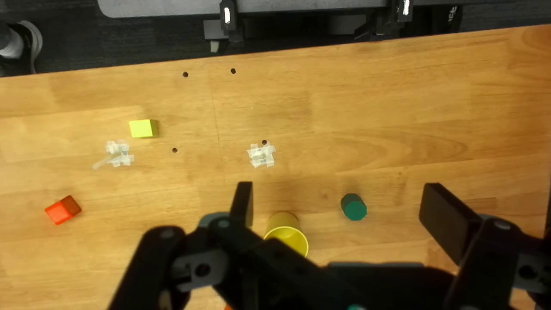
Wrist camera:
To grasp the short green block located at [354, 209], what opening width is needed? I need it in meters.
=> To fit around the short green block located at [354, 209], the fingers should spread 0.040 meters.
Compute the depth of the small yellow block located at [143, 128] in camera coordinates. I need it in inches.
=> The estimated depth of the small yellow block located at [143, 128] from the camera is 20.5 inches.
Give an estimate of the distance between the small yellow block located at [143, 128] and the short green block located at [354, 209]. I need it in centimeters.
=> A straight line from the small yellow block located at [143, 128] to the short green block located at [354, 209] would be 38.1 centimeters long.
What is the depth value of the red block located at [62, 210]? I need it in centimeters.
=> Seen from the camera, the red block located at [62, 210] lies at a depth of 55.4 centimeters.
